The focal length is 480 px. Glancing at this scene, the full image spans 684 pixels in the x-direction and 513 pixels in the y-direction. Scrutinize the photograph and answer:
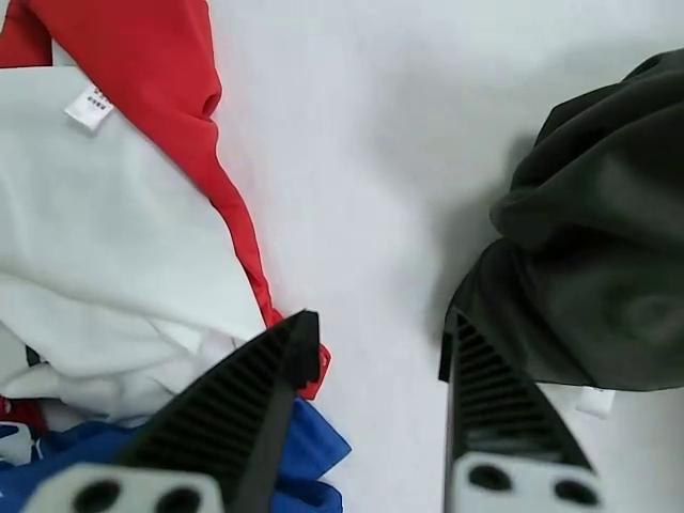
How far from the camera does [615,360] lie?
0.189 metres

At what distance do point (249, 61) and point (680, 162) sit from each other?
177mm

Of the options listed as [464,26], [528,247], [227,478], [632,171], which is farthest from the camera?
[464,26]

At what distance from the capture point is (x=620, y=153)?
0.138m

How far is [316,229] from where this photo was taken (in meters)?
0.236

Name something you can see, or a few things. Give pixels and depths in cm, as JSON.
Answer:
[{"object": "black shirt", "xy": [597, 247], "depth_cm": 16.6}, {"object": "white shirt", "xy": [107, 247], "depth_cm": 19.4}, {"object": "blue shirt", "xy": [306, 461], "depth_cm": 24.4}, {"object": "red shirt", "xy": [149, 64], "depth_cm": 19.9}]

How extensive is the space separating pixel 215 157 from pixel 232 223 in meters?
0.030

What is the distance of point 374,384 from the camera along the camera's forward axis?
24.8 cm

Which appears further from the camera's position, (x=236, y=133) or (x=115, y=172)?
(x=236, y=133)

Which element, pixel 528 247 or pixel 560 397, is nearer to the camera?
pixel 528 247

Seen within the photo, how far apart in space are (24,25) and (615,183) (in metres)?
0.253

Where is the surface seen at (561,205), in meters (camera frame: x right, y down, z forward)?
(0.070, -0.016, 0.154)

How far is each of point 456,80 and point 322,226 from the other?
0.091 m

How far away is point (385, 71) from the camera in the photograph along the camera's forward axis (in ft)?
0.725

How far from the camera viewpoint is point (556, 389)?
24.0cm

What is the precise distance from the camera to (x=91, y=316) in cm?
19.5

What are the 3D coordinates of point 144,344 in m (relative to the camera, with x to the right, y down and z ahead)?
(-0.081, 0.036, 0.200)

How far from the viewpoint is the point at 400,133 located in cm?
22.5
